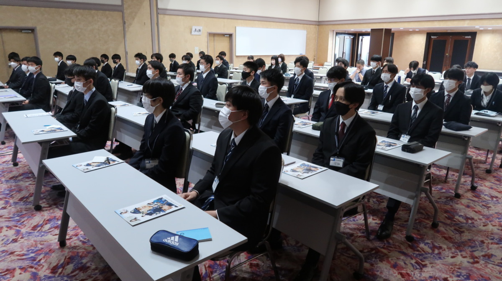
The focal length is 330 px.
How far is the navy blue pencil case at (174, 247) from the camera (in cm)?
142.2
